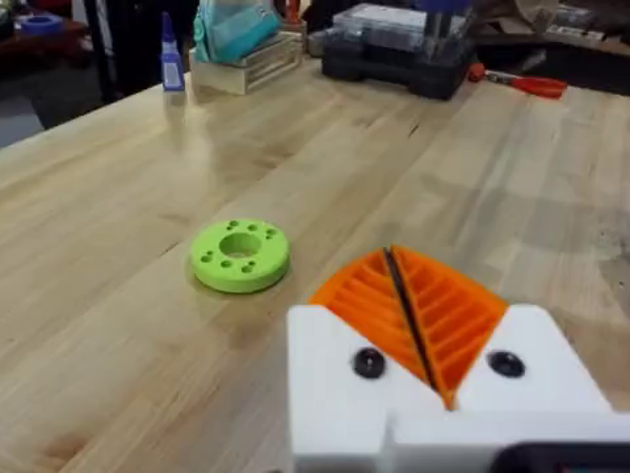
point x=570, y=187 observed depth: 59cm
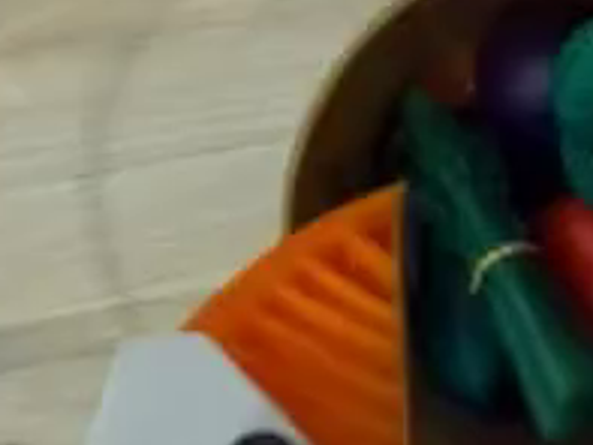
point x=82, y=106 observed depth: 38cm
